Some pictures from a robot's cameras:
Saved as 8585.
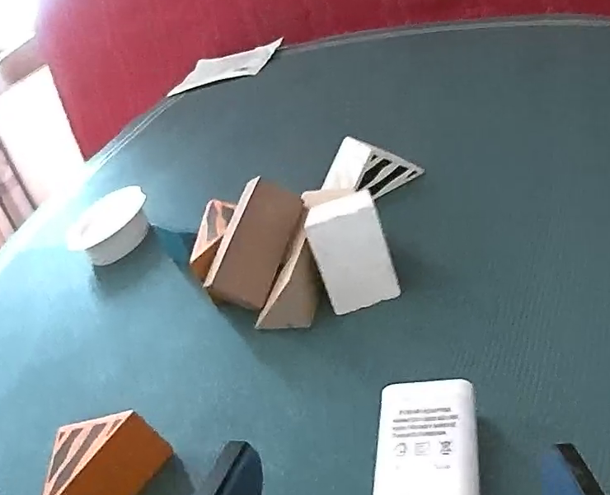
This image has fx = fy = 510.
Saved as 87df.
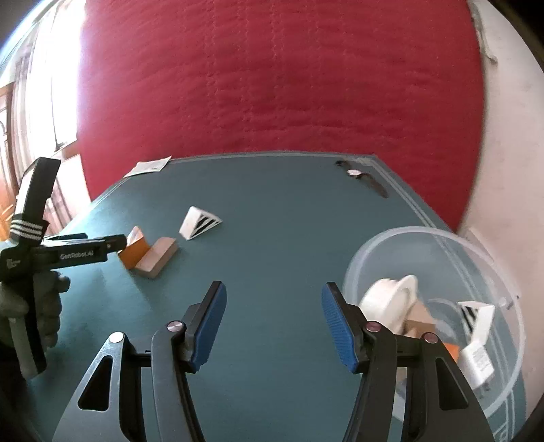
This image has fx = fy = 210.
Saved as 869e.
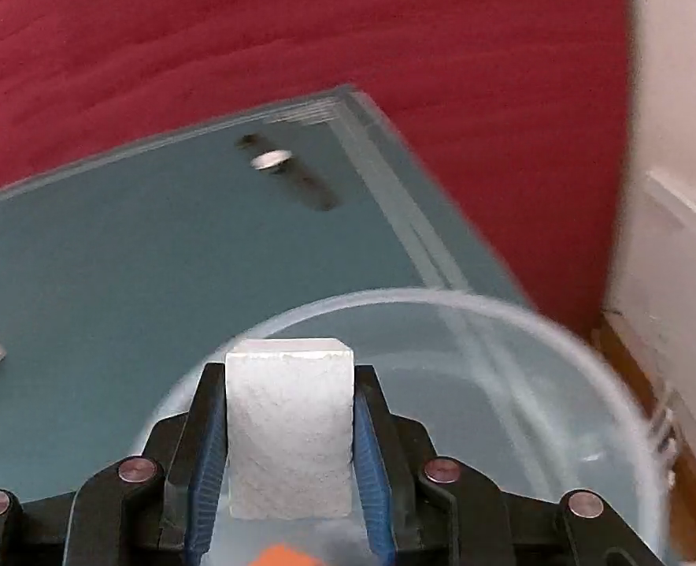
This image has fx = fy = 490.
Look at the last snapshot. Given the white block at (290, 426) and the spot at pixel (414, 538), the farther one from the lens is the white block at (290, 426).
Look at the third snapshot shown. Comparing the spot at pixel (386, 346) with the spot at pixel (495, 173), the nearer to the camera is the spot at pixel (386, 346).
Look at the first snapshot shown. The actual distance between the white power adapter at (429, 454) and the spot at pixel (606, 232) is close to 14 cm.
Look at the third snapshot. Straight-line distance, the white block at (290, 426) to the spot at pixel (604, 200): 88 cm.
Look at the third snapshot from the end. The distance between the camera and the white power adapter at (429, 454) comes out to 13 cm.
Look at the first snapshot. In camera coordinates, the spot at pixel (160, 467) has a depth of 18 cm.
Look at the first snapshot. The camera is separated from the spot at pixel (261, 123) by 43 cm.
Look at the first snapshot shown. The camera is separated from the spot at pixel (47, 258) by 38 cm.
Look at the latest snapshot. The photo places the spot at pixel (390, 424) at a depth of 9 cm.
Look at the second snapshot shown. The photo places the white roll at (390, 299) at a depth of 11 cm.
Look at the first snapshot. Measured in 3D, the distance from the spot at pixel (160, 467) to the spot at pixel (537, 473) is 14 cm.
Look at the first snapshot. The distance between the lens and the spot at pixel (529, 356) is 16 cm.
